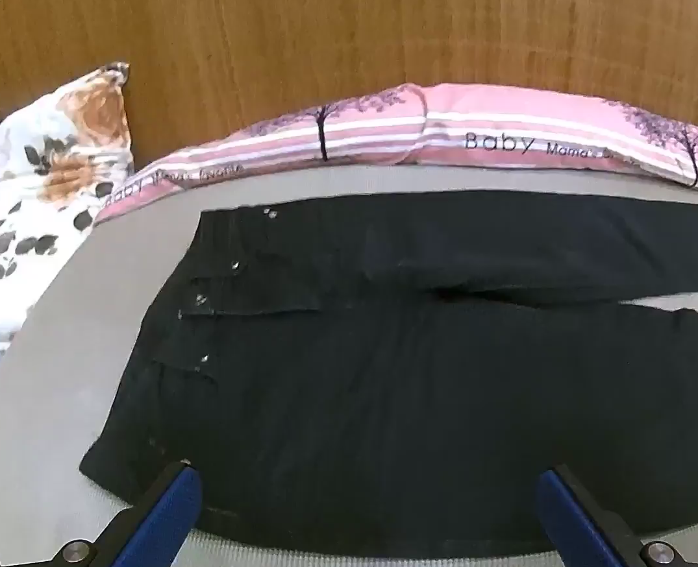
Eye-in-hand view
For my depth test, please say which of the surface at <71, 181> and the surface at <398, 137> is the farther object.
the surface at <71, 181>
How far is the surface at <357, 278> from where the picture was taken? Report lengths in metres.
approx. 0.348m
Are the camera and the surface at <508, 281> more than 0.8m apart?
no
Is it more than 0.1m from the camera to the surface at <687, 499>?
yes
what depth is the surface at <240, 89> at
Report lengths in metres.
approx. 0.667m
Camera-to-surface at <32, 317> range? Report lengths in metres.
approx. 0.426m
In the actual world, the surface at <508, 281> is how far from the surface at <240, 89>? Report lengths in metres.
approx. 0.604m
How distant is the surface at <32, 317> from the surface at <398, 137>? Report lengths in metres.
approx. 0.558m
